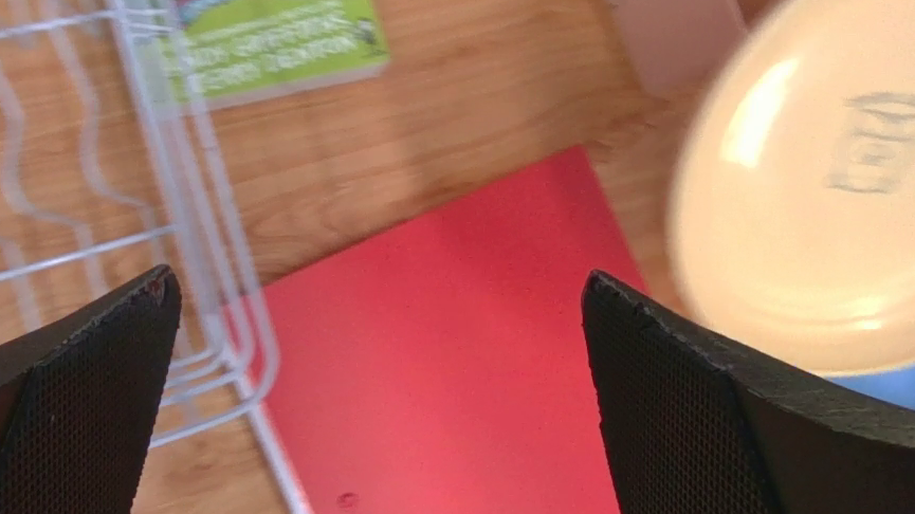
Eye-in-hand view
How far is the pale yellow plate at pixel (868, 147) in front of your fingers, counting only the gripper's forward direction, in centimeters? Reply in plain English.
The forward distance from the fingertips along the gripper's pointing direction to the pale yellow plate at pixel (868, 147) is 11.3 centimeters.
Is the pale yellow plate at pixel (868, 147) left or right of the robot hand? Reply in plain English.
Measured against the claw, the pale yellow plate at pixel (868, 147) lies right.
